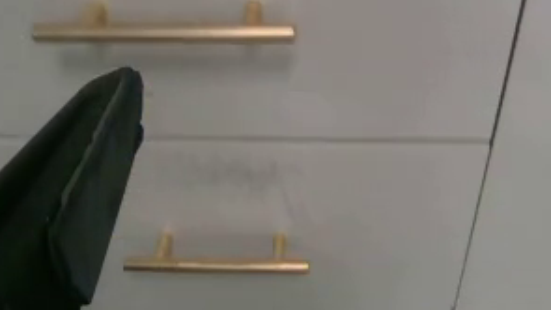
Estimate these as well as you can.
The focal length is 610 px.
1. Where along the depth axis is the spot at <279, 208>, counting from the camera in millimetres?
509 mm
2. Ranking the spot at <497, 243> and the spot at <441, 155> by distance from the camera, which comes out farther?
the spot at <497, 243>
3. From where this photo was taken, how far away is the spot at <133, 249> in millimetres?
559 mm
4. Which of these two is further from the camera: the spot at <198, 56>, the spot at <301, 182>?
the spot at <301, 182>
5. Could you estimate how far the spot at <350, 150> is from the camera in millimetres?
454 mm
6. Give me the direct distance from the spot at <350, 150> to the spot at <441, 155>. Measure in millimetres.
70 mm
